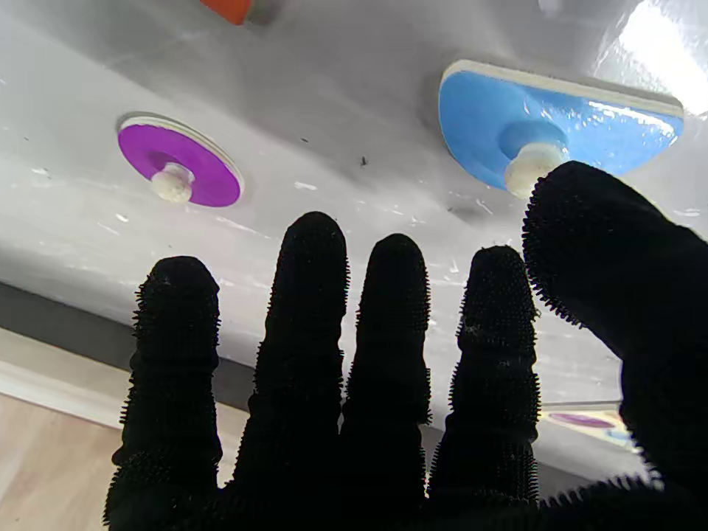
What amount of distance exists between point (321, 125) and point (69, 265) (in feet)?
0.972

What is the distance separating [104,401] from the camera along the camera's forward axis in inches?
18.38

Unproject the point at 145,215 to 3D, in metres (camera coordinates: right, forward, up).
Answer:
(-0.099, 0.193, 0.024)

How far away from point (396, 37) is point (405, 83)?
1.1cm

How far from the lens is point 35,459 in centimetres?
42.9

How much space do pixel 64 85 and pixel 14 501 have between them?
19.35 inches

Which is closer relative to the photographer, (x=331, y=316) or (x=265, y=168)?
(x=331, y=316)

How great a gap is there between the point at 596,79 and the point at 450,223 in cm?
6.2

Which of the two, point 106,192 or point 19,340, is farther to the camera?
point 19,340

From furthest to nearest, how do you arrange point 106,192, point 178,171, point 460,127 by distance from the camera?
point 106,192
point 178,171
point 460,127

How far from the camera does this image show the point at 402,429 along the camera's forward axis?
0.308 ft

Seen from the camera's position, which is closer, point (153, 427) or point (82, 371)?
point (153, 427)

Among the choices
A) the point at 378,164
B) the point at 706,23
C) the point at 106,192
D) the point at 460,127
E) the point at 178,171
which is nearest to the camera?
the point at 706,23

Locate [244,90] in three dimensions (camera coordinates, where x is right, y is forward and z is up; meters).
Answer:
(-0.029, 0.106, 0.046)

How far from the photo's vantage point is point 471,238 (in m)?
0.141

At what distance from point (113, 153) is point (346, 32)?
10.8 centimetres

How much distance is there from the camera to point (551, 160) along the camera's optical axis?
0.303ft

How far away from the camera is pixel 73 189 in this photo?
0.186m

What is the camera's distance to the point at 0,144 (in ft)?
0.541

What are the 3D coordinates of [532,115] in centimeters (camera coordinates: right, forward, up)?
(4.0, 8.9, 3.3)

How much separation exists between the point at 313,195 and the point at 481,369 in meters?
0.080

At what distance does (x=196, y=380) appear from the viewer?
10.6 centimetres

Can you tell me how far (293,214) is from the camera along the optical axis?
0.157 metres
